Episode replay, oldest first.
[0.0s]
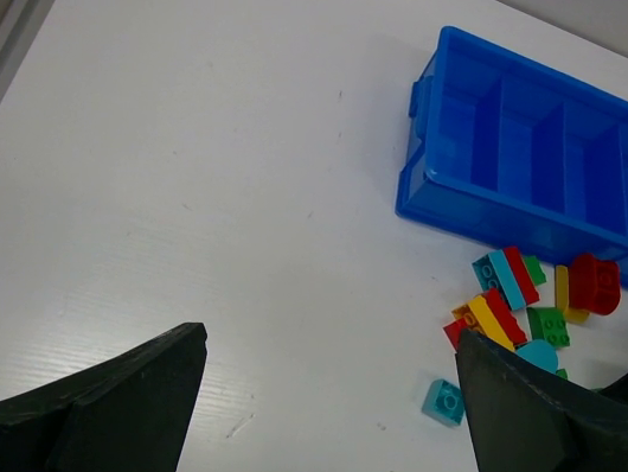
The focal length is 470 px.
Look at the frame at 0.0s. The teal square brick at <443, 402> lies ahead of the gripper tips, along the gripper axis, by 10.3 cm.
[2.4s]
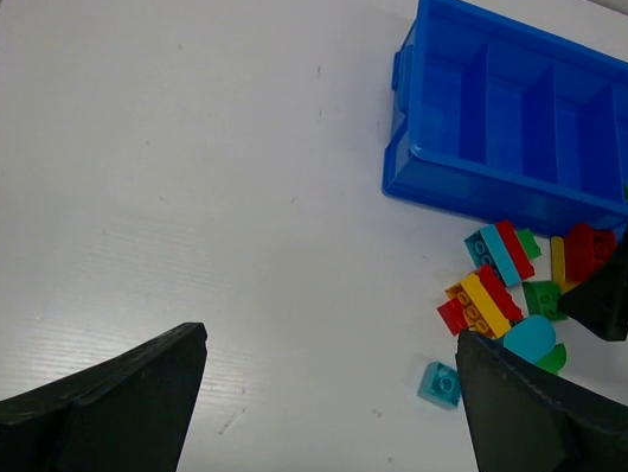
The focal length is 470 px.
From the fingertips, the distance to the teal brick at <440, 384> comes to 28.4 cm.
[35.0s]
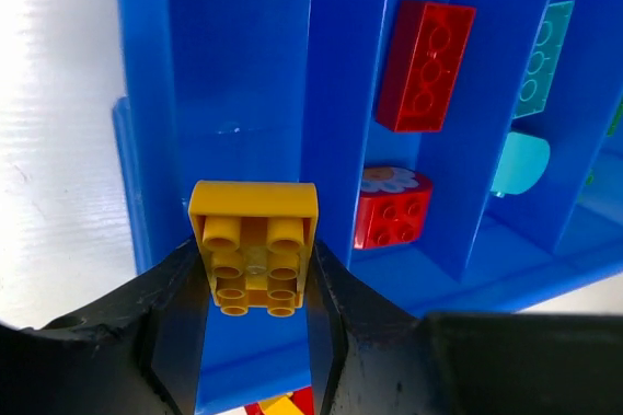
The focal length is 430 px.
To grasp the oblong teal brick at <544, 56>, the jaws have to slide right.
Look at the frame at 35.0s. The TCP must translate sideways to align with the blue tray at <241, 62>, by 1.0 cm left.
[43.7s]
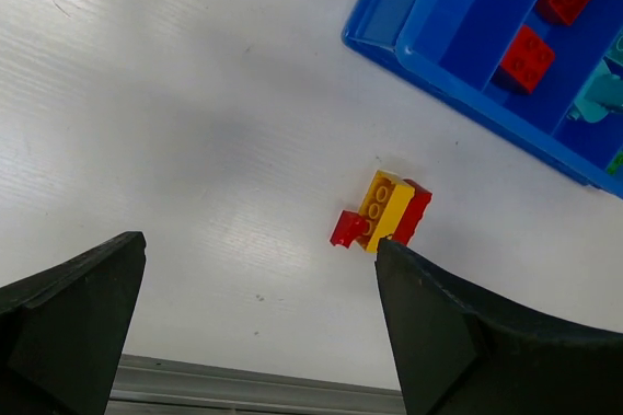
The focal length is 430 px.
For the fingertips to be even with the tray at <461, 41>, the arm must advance 21.5 cm.
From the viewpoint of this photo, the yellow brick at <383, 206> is 35.3 cm away.
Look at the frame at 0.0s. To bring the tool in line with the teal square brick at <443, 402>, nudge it right.
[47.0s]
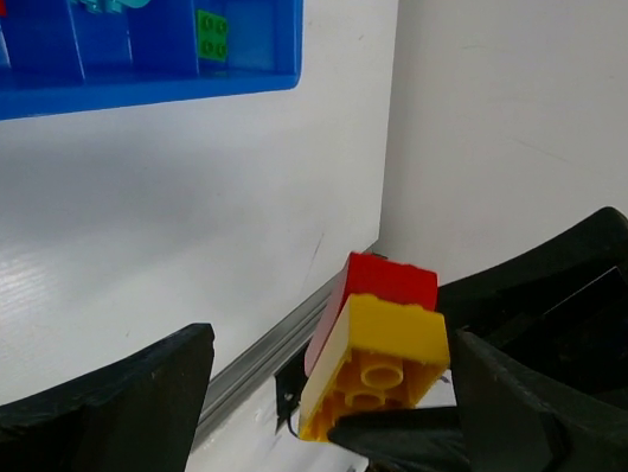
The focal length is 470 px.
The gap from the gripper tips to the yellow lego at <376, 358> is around 1.8 cm.
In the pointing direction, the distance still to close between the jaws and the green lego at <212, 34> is 28.5 cm.
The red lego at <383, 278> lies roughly 2.8 cm from the fingertips.
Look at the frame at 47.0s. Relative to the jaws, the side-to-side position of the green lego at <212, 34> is 9.8 cm left.
